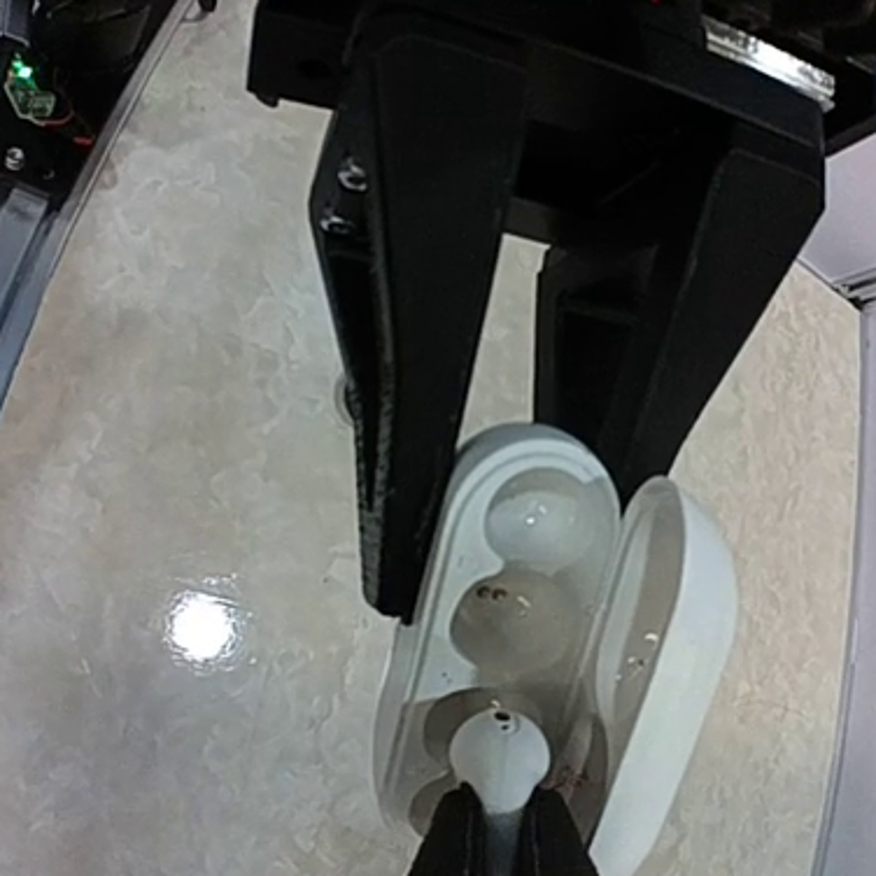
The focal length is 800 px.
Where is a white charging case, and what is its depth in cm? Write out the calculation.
Location: (576, 616)
Opposite edges: (420, 607), (706, 708)
Size in the image = sqrt((706 - 420)^2 + (708 - 607)^2) = 303 px
True size: about 3.9 cm
Distance from the camera = focal length * true size / size in the image = 800 * 3.9 / 303 = 10.3 cm
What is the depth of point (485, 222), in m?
0.097
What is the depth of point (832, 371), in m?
0.740
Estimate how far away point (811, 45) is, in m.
0.109
